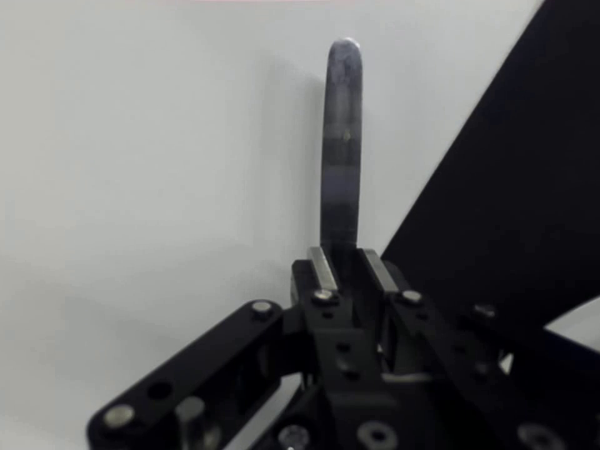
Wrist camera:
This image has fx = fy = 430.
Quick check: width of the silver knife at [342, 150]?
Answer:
15 mm
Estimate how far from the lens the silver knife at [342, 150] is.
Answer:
164 mm
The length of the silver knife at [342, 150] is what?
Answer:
77 mm
